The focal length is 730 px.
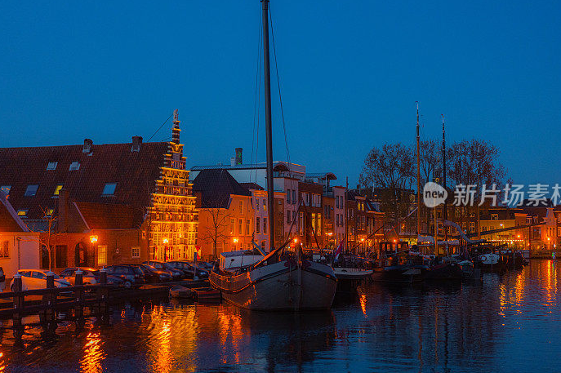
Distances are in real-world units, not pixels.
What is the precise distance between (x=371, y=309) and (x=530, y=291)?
21.0 m

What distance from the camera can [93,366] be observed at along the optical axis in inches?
1006

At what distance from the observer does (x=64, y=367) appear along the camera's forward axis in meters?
25.2

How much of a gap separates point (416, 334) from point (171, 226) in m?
43.6

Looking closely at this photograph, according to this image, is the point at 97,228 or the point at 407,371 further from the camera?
the point at 97,228

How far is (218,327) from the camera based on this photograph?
1415 inches

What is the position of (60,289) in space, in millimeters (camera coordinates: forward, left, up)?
(38335, 11534, -5383)

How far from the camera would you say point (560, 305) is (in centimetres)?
4799

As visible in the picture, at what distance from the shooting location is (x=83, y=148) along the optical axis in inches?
3043

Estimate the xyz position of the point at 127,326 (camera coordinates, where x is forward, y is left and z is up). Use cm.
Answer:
(3602, 751, -691)

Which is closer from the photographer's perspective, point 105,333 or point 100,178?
point 105,333

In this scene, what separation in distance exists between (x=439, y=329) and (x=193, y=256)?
45.1 metres

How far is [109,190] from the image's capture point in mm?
73122

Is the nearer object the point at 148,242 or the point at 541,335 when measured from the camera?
the point at 541,335

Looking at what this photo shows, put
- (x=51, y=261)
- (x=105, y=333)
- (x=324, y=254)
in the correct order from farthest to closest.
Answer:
(x=324, y=254), (x=51, y=261), (x=105, y=333)

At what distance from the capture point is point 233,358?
27361mm

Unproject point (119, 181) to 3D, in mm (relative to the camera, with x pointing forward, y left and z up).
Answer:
(73510, 16107, 488)

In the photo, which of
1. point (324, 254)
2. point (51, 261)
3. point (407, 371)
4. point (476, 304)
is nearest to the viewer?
point (407, 371)

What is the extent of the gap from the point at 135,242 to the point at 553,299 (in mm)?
37022

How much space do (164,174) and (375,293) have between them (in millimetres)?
25716

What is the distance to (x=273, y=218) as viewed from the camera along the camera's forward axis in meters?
42.6

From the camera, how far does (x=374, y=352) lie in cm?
2874

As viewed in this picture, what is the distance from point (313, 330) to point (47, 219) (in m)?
37.5
